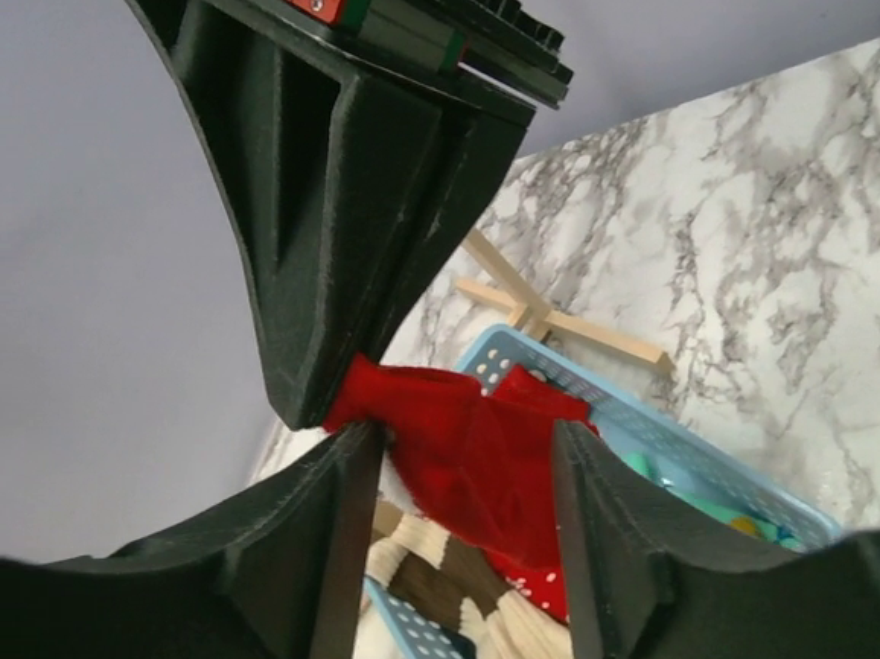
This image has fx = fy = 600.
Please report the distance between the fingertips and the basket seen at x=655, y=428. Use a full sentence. The Euclidean distance from the gripper fingertips to the basket seen at x=655, y=428 is 24.1 centimeters.
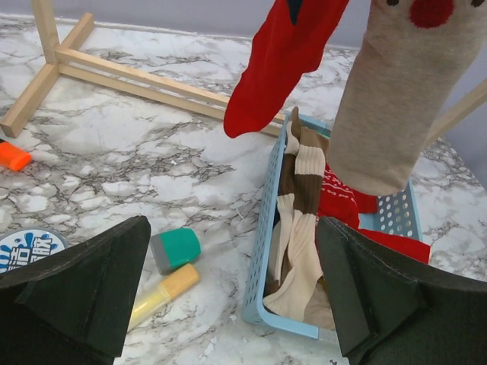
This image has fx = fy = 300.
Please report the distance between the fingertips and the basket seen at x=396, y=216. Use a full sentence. The Euclidean distance from the gripper fingertips to the basket seen at x=396, y=216 is 37.0 centimeters.
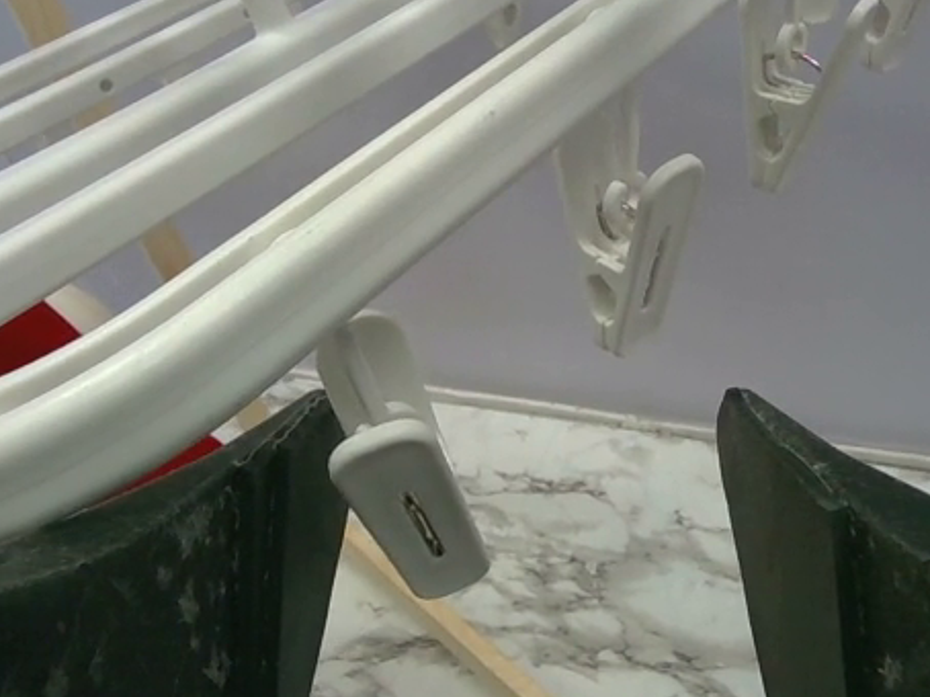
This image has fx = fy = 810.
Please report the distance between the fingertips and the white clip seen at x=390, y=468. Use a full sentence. The Euclidean distance from the gripper fingertips to the white clip seen at x=390, y=468 is 4.3 centimeters.
